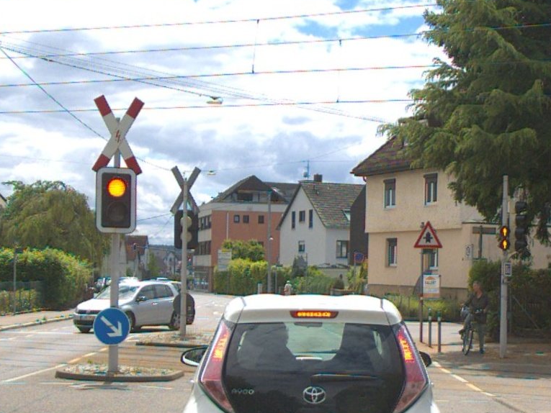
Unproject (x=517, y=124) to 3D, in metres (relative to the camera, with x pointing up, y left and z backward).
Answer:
(1.93, -5.94, -28.48)

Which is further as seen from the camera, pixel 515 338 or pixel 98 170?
pixel 515 338

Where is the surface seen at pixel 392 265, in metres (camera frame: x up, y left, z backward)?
(-2.84, -5.86, -58.28)

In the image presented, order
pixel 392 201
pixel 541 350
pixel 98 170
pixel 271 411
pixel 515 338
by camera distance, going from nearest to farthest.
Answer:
pixel 271 411 → pixel 98 170 → pixel 541 350 → pixel 515 338 → pixel 392 201

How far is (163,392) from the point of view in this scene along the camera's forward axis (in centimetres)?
1690

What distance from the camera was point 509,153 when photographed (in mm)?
26730

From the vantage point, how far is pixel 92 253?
73.1m

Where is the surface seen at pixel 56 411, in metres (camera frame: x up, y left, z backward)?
(-2.39, 2.67, -14.19)

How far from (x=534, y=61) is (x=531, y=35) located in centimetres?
208

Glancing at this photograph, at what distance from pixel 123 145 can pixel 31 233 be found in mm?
55325

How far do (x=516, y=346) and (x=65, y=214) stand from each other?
51.6m

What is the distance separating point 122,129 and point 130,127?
0.15m

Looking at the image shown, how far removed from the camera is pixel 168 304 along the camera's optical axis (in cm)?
3667

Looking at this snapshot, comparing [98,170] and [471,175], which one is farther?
[471,175]

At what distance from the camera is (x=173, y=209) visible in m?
31.7

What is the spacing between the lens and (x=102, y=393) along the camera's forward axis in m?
16.4

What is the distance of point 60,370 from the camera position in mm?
21210

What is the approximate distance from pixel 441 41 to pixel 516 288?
6546 millimetres

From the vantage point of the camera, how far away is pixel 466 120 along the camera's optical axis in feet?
92.7

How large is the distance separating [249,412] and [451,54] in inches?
1197

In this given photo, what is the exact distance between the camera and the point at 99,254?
77.0 m

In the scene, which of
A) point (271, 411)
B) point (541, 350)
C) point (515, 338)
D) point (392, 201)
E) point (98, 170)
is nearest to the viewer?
point (271, 411)

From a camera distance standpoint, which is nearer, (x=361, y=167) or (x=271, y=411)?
(x=271, y=411)
